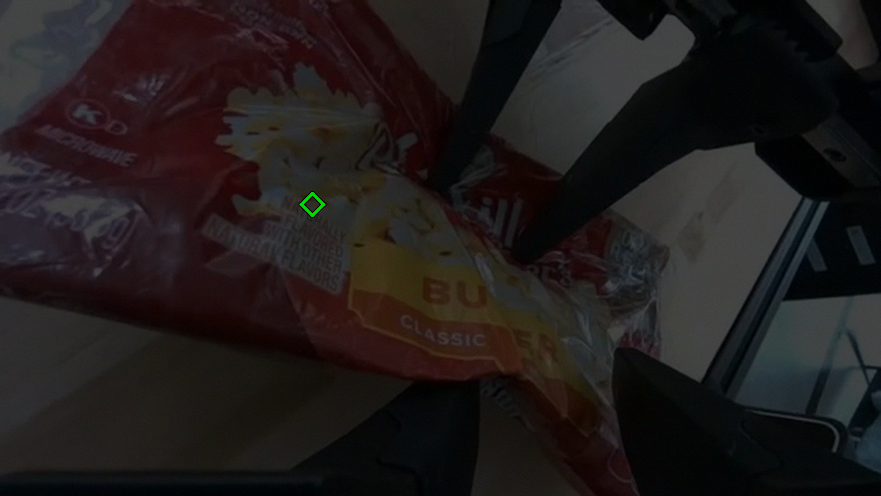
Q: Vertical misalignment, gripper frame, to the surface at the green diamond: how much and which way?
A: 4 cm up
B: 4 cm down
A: A
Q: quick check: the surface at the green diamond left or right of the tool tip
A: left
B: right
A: A
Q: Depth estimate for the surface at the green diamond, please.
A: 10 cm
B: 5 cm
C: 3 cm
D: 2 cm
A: A
